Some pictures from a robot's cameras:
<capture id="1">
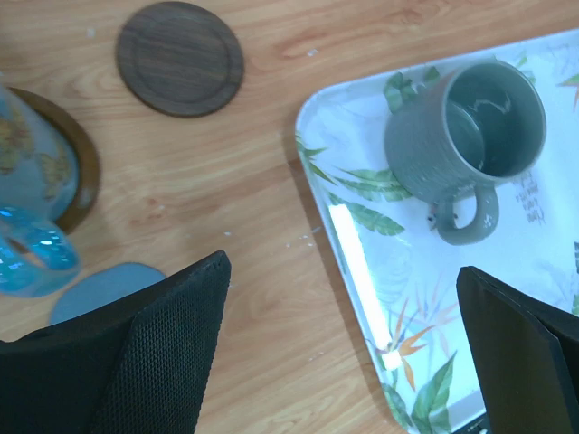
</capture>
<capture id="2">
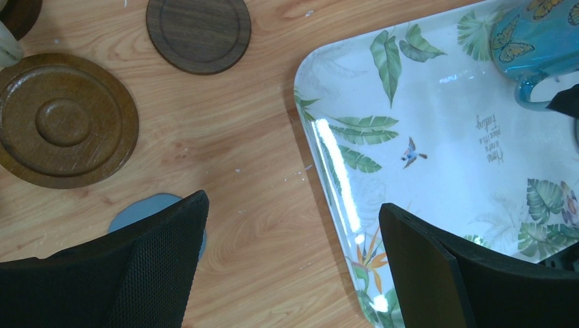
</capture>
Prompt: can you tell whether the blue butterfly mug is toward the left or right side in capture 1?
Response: left

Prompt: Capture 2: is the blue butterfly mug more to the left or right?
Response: right

